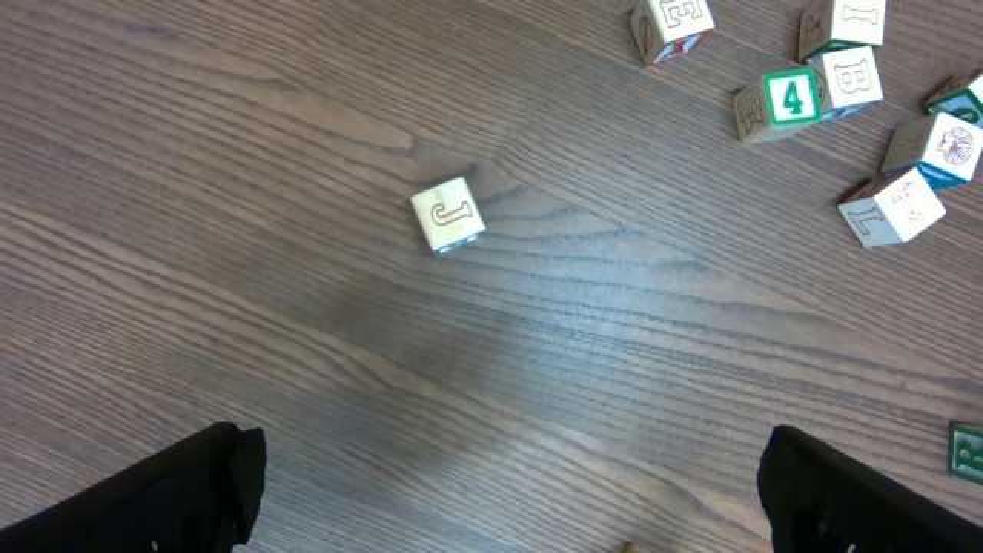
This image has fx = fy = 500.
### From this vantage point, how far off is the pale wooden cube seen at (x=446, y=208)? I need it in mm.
256 mm

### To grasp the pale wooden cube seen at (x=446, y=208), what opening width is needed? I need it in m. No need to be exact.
0.03 m

